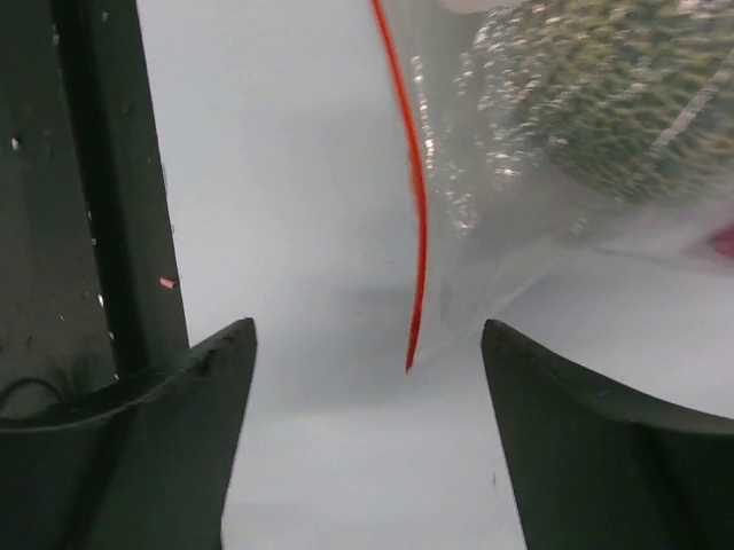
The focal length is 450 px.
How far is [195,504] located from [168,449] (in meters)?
0.022

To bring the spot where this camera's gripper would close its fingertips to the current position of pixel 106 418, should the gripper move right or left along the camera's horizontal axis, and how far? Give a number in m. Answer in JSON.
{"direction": "left", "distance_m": 0.041}

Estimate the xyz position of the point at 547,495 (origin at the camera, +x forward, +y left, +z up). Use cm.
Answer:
(9.8, -3.9, -4.8)

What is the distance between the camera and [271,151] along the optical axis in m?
0.239

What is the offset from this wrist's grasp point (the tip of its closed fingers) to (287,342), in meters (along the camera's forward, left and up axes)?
(0.106, 0.047, -0.020)

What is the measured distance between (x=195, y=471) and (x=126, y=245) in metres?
0.186

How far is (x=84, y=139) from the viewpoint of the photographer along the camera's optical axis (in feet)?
0.782

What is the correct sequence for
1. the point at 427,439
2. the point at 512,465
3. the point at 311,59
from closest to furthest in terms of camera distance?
the point at 512,465 < the point at 311,59 < the point at 427,439

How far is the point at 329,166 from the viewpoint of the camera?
0.785 ft

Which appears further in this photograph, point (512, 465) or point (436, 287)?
point (436, 287)

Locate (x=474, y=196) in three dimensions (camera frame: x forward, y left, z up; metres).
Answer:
(0.233, -0.053, 0.042)

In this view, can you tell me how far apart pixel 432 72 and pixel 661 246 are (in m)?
0.154

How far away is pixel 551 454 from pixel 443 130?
6.99 inches

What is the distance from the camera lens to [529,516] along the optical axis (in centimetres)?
11.0

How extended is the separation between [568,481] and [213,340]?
0.092 m

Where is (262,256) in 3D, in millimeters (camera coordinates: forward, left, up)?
(248, 61, 12)

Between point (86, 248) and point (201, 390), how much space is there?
19.0cm

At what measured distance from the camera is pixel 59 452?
0.058m

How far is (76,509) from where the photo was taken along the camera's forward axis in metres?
0.064

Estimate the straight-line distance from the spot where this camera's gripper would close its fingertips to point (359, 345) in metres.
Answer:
0.107

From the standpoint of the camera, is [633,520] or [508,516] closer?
[633,520]

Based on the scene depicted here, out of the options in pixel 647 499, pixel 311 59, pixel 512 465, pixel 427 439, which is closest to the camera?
pixel 647 499

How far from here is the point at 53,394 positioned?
10.19 inches

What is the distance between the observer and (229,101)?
0.235m

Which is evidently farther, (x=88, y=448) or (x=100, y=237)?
(x=100, y=237)

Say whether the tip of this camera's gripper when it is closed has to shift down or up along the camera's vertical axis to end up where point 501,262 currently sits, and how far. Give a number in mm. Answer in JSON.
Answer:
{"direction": "up", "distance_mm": 25}

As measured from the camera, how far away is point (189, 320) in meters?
0.255
